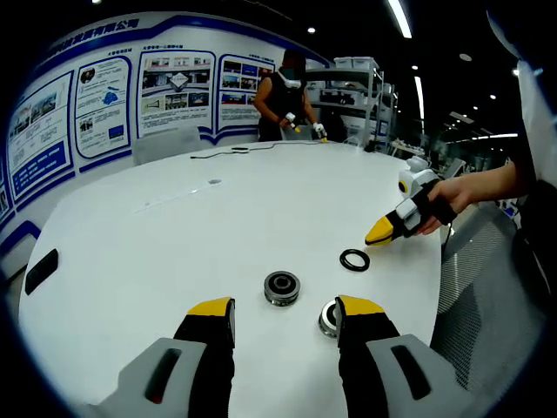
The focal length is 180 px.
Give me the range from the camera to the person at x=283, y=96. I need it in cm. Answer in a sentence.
The range from the camera to the person at x=283, y=96 is 133.2cm.

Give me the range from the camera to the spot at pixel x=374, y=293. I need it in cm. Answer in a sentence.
The range from the camera to the spot at pixel x=374, y=293 is 20.8cm.

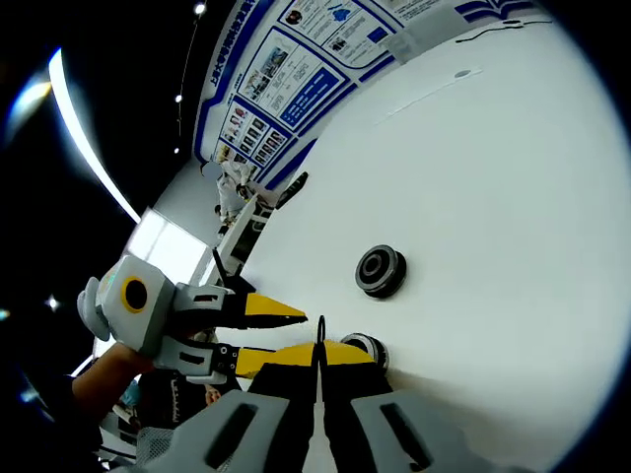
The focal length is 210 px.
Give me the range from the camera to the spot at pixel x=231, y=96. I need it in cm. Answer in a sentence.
The range from the camera to the spot at pixel x=231, y=96 is 216.3cm.

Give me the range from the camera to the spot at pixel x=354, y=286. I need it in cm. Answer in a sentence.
The range from the camera to the spot at pixel x=354, y=286 is 20.1cm.

